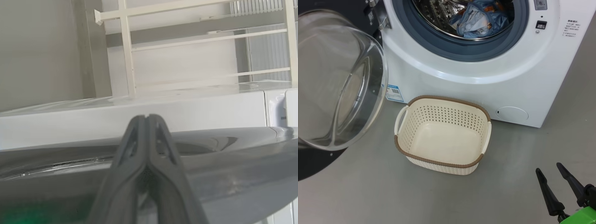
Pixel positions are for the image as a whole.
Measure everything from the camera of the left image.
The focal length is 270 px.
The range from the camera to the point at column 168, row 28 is 1187 mm.
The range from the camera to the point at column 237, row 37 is 1136 mm.
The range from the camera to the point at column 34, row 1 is 888 mm.
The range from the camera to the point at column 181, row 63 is 1213 mm.
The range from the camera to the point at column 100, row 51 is 1176 mm.
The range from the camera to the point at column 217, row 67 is 1191 mm.
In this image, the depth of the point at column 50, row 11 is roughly 973 mm.
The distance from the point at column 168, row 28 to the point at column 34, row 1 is 569 mm.
